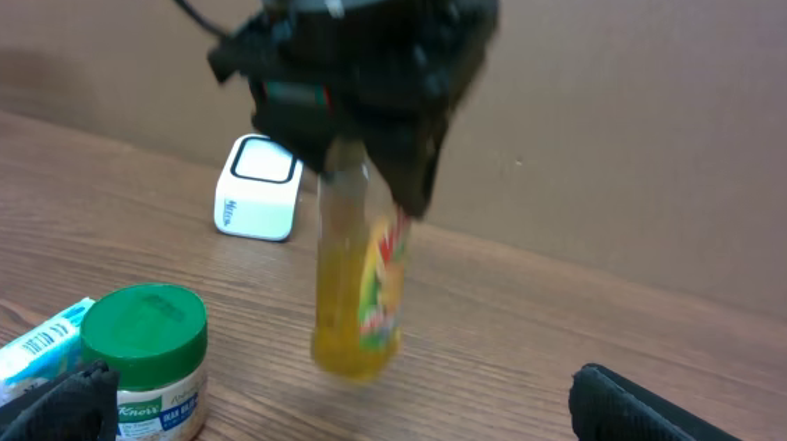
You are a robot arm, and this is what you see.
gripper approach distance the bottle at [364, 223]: 0.12 m.
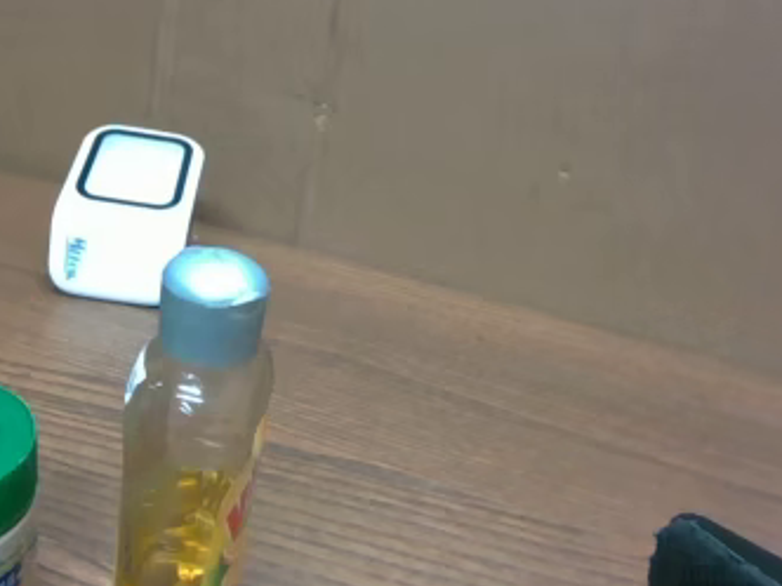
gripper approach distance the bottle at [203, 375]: 0.11 m.
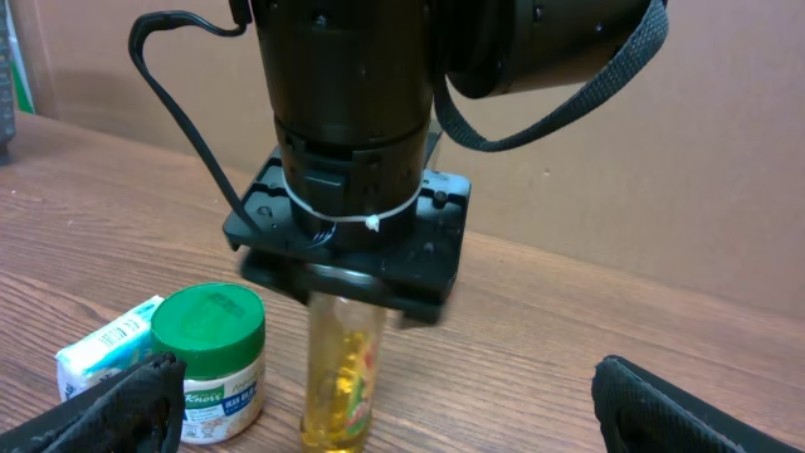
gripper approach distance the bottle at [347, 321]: 0.11 m.
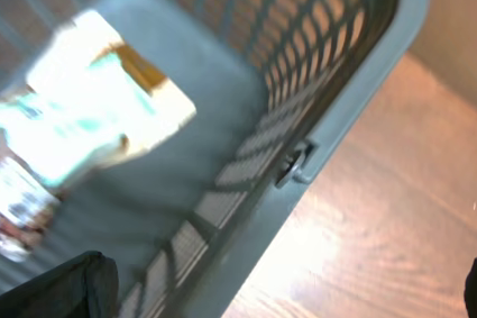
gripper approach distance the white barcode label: 0.20 m.
